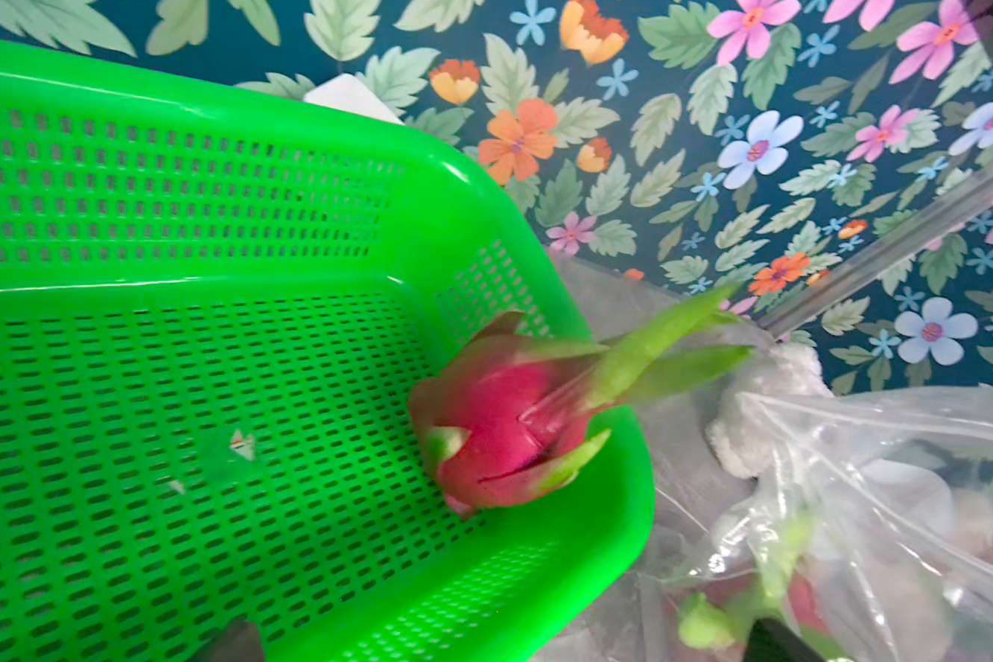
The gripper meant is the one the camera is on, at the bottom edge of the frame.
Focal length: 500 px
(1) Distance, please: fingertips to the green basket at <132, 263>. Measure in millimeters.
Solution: Measured at the fingertips, my distance to the green basket at <132, 263> is 276 millimeters.
